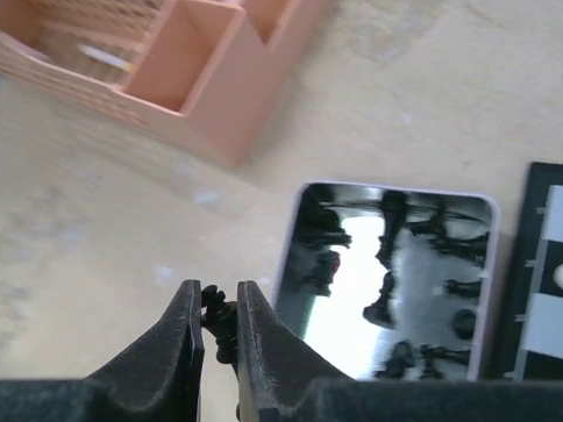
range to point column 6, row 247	18 inches.
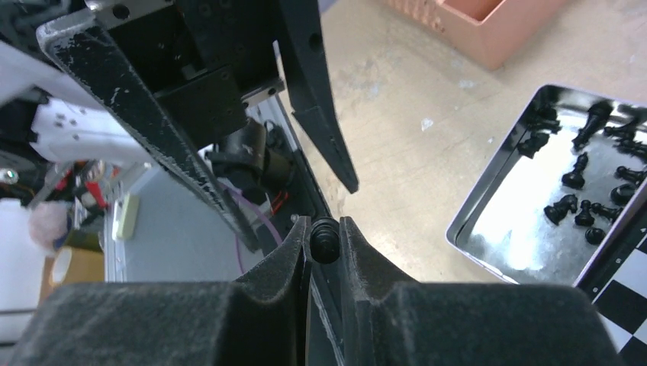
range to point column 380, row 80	20 inches.
